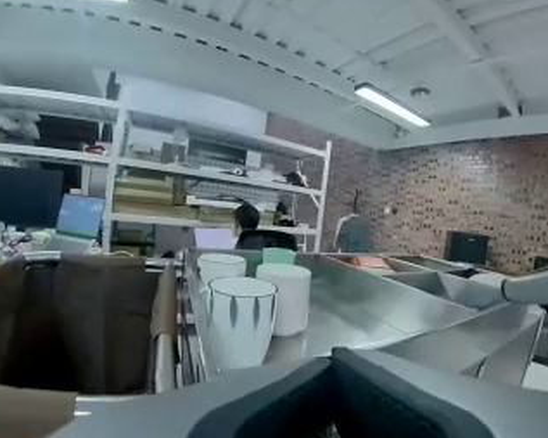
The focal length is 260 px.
Less than 5ft between the lens and the spot at (165,75)? -> no
Given 5.9ft, is the spot at (270,239) nearer the camera than that? -> yes
Which of these is closer to the viewer: the spot at (377,134) or the spot at (536,71)? Answer in a sentence. -> It's the spot at (536,71).
Tell me the distance from the viewpoint to the spot at (472,175). Answer in a sentence. -> The depth is 8.8ft.
Tell me whether the spot at (433,87) is closer to the camera than the spot at (369,154). -> yes
Work out how far the spot at (536,71) is from the spot at (270,239). Tell me briefly. -> approx 9.7ft
